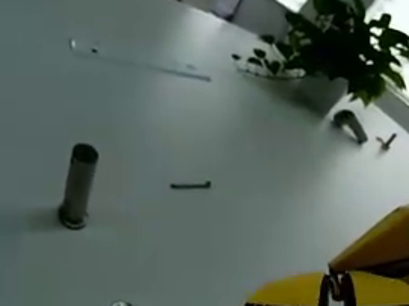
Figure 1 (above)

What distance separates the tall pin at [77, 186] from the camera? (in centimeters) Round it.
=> 22 cm
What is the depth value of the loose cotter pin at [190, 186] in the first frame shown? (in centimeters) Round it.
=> 35 cm
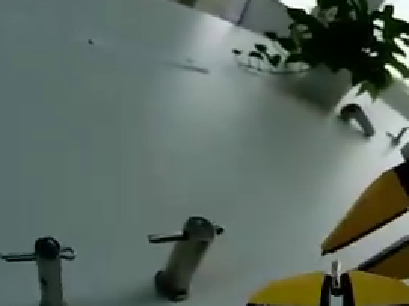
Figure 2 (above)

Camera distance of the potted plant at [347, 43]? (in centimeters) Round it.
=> 80 cm
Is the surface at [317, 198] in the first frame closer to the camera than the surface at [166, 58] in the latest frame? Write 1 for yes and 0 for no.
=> 1
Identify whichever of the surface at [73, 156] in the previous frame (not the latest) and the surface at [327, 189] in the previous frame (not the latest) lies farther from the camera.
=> the surface at [327, 189] in the previous frame (not the latest)
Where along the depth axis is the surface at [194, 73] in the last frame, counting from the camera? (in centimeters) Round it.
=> 60 cm
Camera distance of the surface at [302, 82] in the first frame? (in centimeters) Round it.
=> 90 cm
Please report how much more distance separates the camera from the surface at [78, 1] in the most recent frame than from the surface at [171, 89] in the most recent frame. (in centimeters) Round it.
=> 13 cm
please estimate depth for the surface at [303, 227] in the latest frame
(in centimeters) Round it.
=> 35 cm
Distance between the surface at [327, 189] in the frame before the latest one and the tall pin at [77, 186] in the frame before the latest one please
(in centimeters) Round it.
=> 42 cm
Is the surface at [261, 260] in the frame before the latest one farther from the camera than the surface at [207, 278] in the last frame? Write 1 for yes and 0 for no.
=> 1
